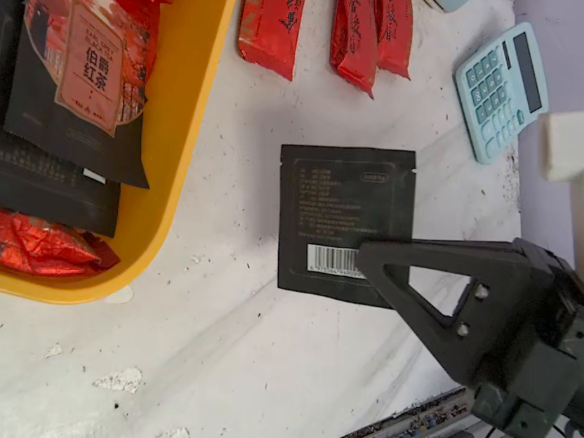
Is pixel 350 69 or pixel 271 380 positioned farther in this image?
pixel 350 69

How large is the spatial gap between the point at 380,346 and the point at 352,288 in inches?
7.29

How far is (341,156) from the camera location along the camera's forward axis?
11.57 inches

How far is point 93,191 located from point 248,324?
0.168m

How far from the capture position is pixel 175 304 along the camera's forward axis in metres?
0.292

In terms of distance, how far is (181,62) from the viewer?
0.241 meters

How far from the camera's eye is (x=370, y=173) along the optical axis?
29.0 centimetres

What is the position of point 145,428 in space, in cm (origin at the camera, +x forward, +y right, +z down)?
(27.4, -8.8, 11.7)

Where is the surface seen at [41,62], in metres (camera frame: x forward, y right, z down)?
(0.171, -0.100, -0.058)

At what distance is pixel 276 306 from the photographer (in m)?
0.360

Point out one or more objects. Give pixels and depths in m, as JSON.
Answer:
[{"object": "flat black sachet", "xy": [346, 199], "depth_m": 0.296}]

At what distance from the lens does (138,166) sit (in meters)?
0.222

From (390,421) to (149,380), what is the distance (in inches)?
11.24

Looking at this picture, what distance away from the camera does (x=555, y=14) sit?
28.80 inches

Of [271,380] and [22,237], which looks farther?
[271,380]

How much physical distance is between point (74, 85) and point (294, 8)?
215 mm

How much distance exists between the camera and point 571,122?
24.5 centimetres

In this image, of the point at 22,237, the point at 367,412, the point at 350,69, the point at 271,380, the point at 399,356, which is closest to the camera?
the point at 22,237
